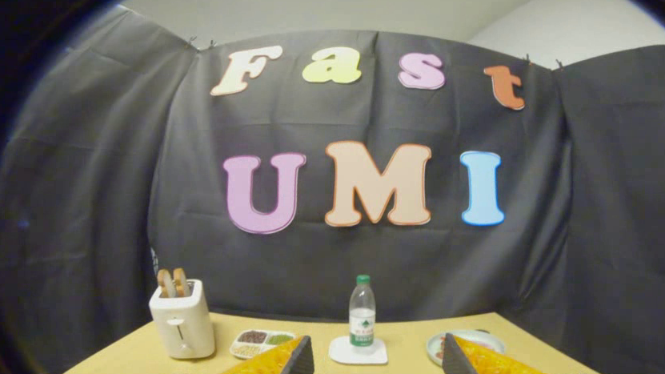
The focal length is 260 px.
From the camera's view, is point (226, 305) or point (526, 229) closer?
point (526, 229)

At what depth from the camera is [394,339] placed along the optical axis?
560 mm

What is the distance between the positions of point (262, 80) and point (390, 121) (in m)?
0.540

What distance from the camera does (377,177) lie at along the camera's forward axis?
0.838m

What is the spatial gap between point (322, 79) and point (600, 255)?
1.247 m

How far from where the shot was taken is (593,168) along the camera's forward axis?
2.017 ft

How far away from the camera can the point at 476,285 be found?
72.9cm

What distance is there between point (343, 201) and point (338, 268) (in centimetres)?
24.8

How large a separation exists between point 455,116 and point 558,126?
19.14 inches

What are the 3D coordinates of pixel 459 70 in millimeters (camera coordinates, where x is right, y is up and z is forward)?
(469, 572, 880)

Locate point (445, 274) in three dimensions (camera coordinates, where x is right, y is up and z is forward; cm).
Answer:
(37.2, -32.6, 76.6)

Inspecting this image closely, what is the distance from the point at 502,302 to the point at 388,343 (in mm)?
507

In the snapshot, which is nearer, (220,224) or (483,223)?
(483,223)

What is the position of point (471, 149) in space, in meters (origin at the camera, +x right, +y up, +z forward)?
(0.476, 0.172, 0.826)

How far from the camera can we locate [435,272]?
2.527 ft

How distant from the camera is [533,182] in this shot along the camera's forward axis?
763 mm

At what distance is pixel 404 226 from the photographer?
806 mm

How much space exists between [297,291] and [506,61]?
1.401m

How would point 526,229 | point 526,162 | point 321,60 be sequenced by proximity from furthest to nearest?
point 321,60, point 526,162, point 526,229

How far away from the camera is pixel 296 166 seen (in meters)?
0.868

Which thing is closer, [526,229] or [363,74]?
[526,229]

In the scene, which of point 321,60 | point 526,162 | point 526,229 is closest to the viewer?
point 526,229

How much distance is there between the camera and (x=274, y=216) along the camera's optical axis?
2.788 ft
